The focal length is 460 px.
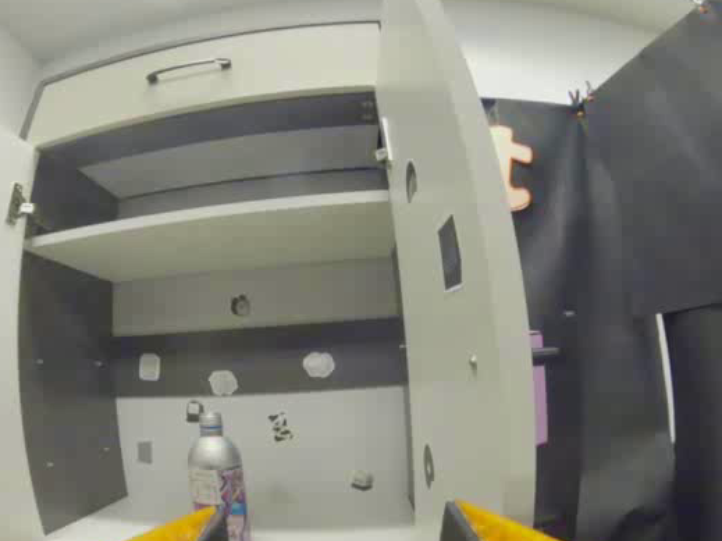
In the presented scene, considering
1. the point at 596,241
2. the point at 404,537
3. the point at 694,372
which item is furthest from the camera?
the point at 596,241

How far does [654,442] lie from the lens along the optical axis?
2.508ft

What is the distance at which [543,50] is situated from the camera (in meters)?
1.214

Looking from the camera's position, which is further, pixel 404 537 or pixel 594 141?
pixel 594 141

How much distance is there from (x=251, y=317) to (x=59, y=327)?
0.276 meters

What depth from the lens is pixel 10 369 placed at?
36.4cm

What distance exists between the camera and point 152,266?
58.7 cm

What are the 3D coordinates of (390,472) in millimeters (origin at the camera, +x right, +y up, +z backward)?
(46, -320, -564)

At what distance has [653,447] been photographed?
76.2 cm

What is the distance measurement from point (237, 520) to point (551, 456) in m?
0.691

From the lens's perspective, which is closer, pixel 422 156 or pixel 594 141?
pixel 422 156

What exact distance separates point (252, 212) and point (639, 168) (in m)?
0.862

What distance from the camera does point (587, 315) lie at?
866mm

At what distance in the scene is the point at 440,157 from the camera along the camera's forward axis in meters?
0.231

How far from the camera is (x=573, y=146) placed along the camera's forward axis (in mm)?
1002

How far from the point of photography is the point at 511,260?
17.5 cm

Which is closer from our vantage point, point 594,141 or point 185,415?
point 185,415

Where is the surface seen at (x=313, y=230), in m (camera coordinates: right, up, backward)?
(-0.056, 0.055, -0.525)

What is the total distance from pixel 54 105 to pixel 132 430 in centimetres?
57.0

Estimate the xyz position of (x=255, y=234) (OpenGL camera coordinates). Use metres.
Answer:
(-0.125, 0.051, -0.518)

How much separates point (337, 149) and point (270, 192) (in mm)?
144

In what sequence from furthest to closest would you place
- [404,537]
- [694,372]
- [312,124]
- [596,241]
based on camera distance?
[596,241]
[694,372]
[312,124]
[404,537]

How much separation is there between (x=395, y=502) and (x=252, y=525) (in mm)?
209
